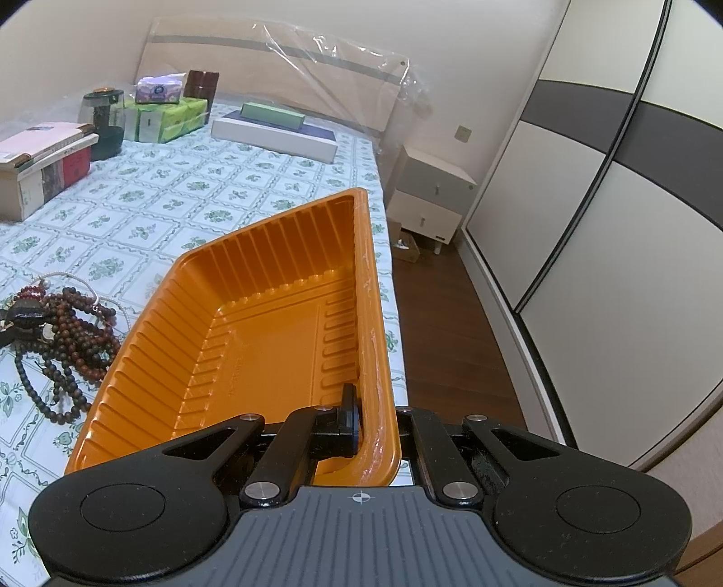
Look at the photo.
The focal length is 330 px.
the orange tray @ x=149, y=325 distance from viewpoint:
22.1 cm.
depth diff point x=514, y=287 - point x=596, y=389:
56.5 cm.
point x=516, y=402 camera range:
119.1 cm.
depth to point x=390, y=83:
152.7 cm.
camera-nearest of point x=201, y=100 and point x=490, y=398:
Point x=201, y=100.
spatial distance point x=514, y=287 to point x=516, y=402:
54.5 cm.
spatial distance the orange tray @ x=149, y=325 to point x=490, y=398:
118.8 cm.
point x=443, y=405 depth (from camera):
108.9 cm.
